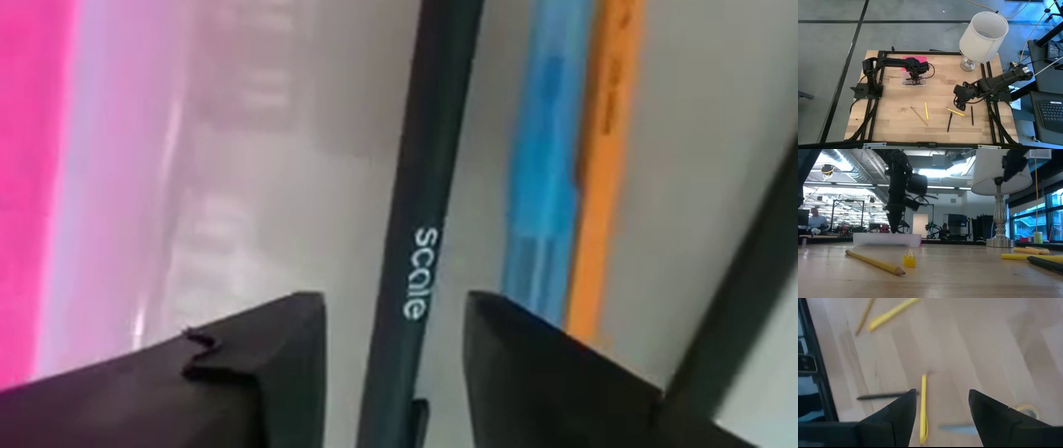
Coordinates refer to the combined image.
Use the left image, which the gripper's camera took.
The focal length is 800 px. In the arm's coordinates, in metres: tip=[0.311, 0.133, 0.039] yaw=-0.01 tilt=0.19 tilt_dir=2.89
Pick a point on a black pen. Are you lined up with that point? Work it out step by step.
Black pen: at (421, 201)
Spot straight below the gripper: (390, 245)
Offset right in the image ≈ 0.005 m
Offset up in the image ≈ 0.008 m
Image right, in the arm's axes = (cos(yaw), sin(yaw)) = (cos(-0.01), sin(-0.01)) = (1.000, -0.010)
Image up, in the arm's axes = (-sin(yaw), cos(yaw)) = (0.010, 1.000)
Move = offset right × image right + offset up × image up = 0.005 × (1.000, -0.010) + 0.008 × (0.010, 1.000) = (0.005, 0.008) m
Goal = tip + move = (0.311, 0.133) + (0.005, 0.008) = (0.316, 0.141) m
Length of the move = √(0.005² + 0.008²) = 0.009 m
Lined up (within 0.02 m)? 0.009 < 0.02, so yes
